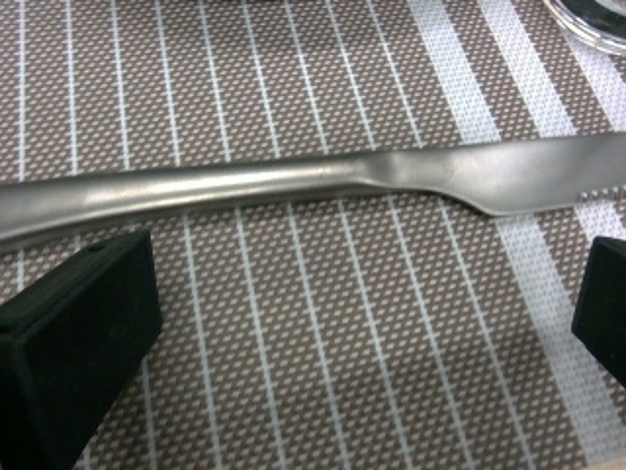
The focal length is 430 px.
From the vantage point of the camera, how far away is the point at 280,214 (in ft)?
0.353

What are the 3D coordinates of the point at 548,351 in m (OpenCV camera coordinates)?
(0.055, 0.027, 0.097)

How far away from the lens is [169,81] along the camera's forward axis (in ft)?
0.396

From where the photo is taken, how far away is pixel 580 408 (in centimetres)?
9.3

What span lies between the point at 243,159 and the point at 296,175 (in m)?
0.017

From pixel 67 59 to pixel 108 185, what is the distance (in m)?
0.048

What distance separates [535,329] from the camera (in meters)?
0.099

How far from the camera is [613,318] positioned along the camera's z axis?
0.076m

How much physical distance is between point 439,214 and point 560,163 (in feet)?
0.118

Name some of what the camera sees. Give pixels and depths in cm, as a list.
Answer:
- steel knife [304, 181]: 10.5 cm
- striped placemat [304, 373]: 9.5 cm

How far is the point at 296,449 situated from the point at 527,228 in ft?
0.254

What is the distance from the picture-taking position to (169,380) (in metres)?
0.094

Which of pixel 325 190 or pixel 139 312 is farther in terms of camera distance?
pixel 325 190

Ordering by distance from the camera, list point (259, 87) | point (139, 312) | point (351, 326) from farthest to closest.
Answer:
1. point (259, 87)
2. point (351, 326)
3. point (139, 312)

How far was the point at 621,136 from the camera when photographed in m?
0.114

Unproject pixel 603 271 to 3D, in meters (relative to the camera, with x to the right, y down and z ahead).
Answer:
(0.054, 0.007, 0.077)

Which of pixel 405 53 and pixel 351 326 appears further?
pixel 405 53

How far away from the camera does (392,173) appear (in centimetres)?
10.7
